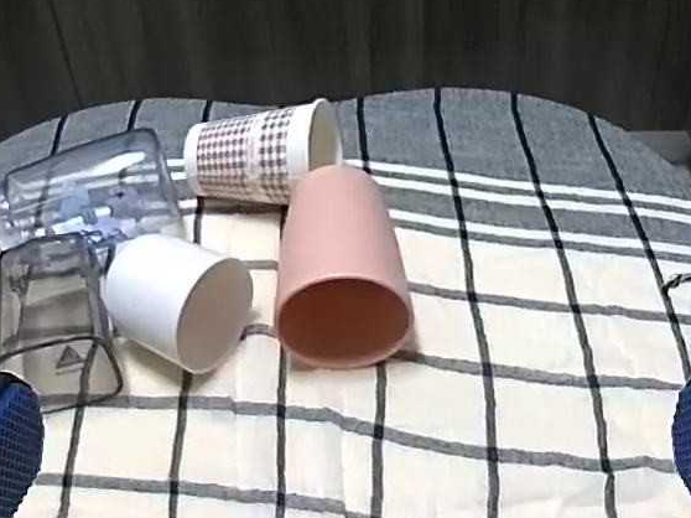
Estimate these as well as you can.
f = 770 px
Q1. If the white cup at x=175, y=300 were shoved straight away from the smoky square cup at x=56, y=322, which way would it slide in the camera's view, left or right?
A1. right

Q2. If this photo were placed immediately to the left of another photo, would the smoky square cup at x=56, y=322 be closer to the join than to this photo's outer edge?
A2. no

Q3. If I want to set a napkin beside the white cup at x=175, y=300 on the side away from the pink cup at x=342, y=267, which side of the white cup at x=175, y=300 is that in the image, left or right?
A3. left

